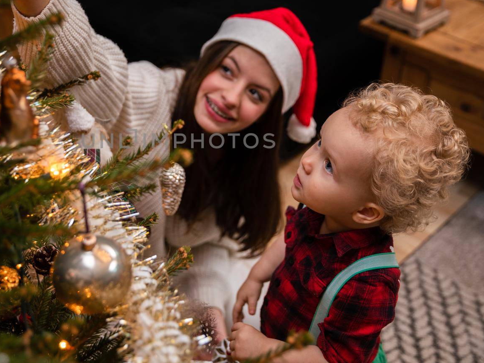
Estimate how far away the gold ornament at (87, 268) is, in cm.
50.0
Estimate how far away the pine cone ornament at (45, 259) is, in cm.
66.8
